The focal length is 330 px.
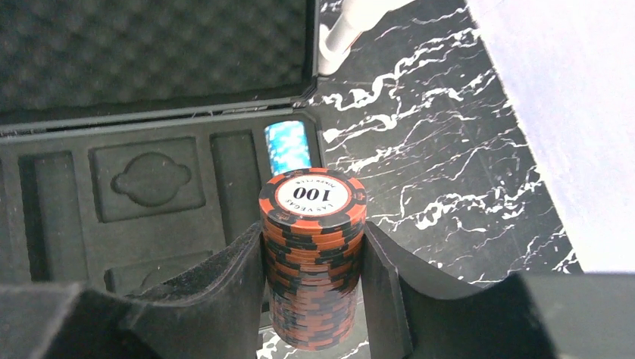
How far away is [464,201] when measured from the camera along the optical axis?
42.1 cm

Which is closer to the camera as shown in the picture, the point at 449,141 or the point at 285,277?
the point at 285,277

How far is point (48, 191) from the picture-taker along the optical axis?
294mm

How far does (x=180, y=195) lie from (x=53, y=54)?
5.84 inches

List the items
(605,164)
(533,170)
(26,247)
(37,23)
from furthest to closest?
(533,170) > (605,164) > (26,247) > (37,23)

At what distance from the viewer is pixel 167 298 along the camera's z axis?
62 millimetres

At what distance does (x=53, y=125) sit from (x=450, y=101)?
427 millimetres

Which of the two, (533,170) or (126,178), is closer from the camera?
(126,178)

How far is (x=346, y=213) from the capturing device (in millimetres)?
112

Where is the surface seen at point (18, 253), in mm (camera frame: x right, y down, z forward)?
(-245, 61, 267)

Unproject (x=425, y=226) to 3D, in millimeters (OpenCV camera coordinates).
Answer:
(134, 59, 407)

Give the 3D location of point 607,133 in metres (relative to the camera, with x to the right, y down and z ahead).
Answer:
(0.323, -0.051, 0.361)

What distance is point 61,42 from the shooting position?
0.26 metres

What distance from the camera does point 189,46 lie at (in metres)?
0.28

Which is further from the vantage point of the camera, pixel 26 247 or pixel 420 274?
pixel 26 247

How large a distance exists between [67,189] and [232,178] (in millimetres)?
147

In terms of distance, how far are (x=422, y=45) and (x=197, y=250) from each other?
362mm

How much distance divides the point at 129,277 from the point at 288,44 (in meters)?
0.26

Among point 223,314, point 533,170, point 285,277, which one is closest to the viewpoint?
point 223,314

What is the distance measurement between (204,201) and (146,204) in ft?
0.18

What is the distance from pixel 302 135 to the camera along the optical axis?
1.036 feet

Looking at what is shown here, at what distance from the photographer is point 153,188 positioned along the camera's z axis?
12.31 inches

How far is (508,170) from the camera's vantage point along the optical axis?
0.44 metres
